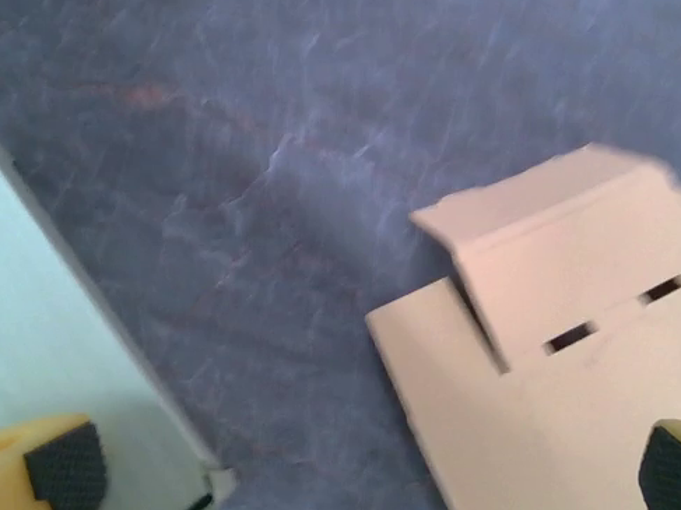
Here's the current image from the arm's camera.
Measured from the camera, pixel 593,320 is 0.198 m away.
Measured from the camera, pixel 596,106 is 0.270 m away.
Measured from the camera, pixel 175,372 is 0.201 m away.
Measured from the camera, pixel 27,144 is 0.222 m away.
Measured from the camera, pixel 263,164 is 0.234 m away.
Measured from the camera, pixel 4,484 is 0.074 m away.
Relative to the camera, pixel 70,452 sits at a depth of 0.088 m.
